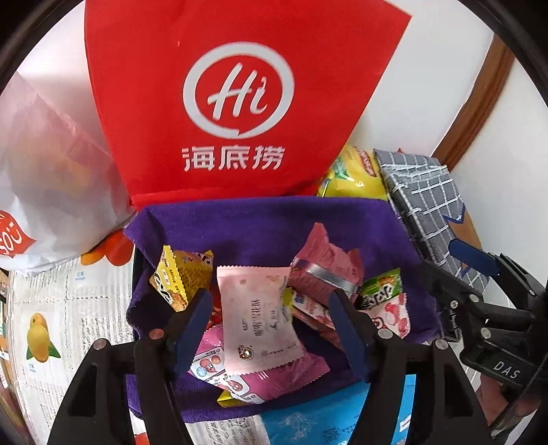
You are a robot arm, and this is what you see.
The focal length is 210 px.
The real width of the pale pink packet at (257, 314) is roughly 4.6 centimetres.
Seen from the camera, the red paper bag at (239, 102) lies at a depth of 13.5 centimetres.
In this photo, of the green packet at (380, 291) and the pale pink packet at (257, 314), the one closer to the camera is the pale pink packet.
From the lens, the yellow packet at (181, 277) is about 12.9 centimetres away.
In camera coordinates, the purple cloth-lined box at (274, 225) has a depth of 25.1 centimetres.
